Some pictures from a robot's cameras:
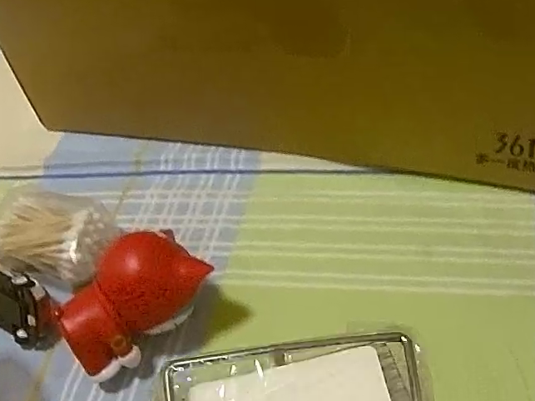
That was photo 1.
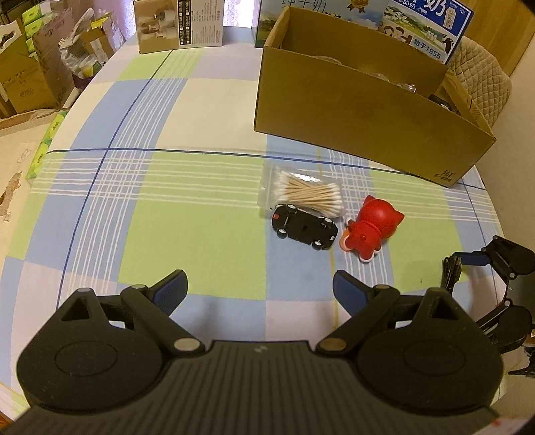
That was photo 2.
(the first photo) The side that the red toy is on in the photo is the left.
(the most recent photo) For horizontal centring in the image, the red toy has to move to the left.
